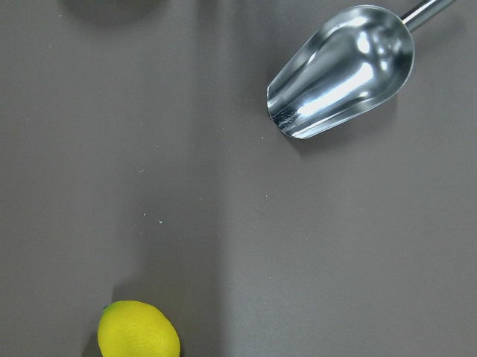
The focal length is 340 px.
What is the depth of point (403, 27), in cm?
32.4
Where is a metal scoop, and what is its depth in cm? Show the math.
Pixel: (343, 71)
Endpoints: (325, 22), (394, 94)
Apparent size = sqrt((394 - 325)^2 + (94 - 22)^2) = 100 px
True size ≈ 9.8 cm
Depth = focal length * true size / apparent size = 340 * 9.8 / 100 = 33.3 cm
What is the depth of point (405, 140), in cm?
36.2
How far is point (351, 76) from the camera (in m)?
0.345
